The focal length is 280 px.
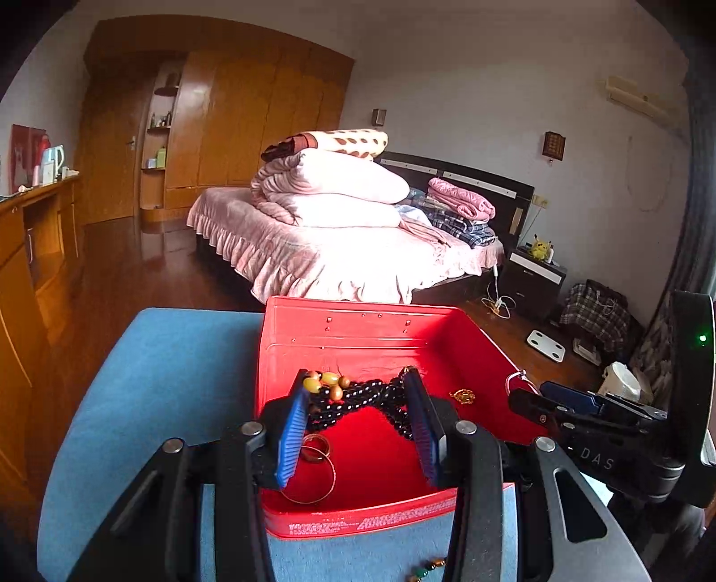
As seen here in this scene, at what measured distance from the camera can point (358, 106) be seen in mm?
3015

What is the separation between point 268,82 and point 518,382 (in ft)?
12.097

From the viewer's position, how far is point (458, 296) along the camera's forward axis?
5.667 feet

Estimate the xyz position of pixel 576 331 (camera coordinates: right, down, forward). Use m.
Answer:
(1.704, 0.206, 1.646)

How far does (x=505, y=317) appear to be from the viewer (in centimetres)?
183.1

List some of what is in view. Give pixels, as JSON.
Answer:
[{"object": "black bead string", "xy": [358, 396]}]

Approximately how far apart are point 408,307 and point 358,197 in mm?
953

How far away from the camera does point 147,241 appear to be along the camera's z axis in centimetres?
201.3

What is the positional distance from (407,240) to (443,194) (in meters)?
0.670

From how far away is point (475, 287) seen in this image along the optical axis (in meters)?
1.874

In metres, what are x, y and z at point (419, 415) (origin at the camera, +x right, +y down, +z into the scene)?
(0.021, 0.037, 0.087)

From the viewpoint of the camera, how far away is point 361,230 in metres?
1.203

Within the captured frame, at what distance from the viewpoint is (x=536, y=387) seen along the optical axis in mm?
1153

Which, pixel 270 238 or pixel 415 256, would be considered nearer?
pixel 270 238

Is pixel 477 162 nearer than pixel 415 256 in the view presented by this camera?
No

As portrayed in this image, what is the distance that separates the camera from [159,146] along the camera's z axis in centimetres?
210.9

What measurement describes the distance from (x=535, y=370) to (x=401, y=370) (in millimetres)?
1382

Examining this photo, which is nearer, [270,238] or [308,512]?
[308,512]
